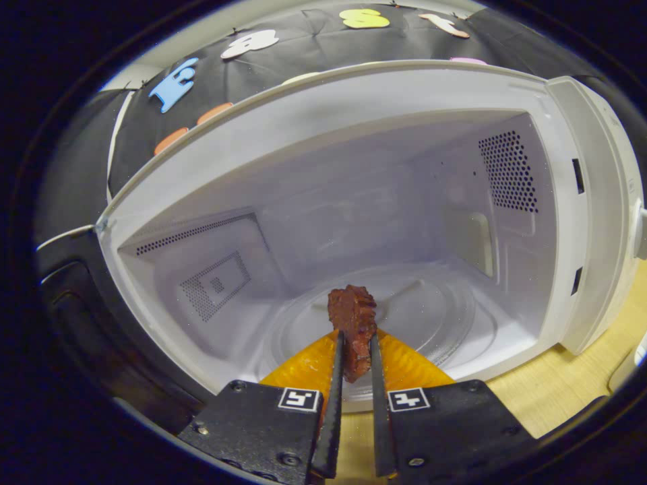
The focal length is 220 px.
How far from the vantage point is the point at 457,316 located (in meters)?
0.19

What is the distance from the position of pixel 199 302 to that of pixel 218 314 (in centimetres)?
3.0

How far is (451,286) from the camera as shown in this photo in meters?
0.24

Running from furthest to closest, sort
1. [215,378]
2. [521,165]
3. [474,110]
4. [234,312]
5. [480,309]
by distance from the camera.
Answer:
[234,312] > [480,309] > [215,378] > [521,165] > [474,110]

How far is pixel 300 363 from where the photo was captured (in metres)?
0.09

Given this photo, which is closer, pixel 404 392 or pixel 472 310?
pixel 404 392

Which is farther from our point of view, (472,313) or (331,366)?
(472,313)

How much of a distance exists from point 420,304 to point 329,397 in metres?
0.22

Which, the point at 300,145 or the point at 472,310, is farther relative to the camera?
the point at 472,310

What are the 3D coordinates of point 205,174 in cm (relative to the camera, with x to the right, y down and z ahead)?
(-4.8, -3.0, 7.2)

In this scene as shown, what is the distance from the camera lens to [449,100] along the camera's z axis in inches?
2.11

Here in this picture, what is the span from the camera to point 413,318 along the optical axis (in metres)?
0.23

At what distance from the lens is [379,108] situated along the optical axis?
60 mm

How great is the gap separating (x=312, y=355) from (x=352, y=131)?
123 mm

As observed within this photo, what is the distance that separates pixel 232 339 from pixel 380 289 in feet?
0.71

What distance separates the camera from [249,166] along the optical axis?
3.00 inches

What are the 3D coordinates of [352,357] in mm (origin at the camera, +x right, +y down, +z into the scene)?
(15, 74, 106)

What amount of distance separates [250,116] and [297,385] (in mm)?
124

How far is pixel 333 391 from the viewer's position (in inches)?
2.64

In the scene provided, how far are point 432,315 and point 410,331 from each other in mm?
34

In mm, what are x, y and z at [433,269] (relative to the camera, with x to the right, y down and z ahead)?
(163, 46, 287)

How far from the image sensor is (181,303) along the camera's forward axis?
15.6 centimetres

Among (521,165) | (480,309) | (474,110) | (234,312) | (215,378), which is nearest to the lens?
(474,110)
